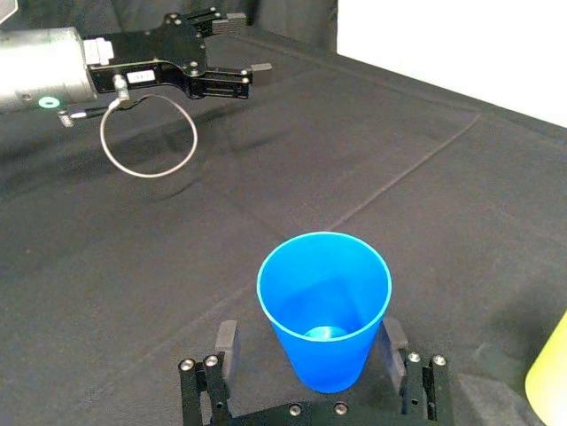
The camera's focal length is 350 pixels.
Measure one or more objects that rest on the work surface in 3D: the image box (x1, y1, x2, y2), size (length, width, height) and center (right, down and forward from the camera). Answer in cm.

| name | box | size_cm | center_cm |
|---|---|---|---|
| blue plastic cup | [257, 232, 392, 393] | [6.2, 6.0, 8.2] | [2.3, 6.2, 19.6] |

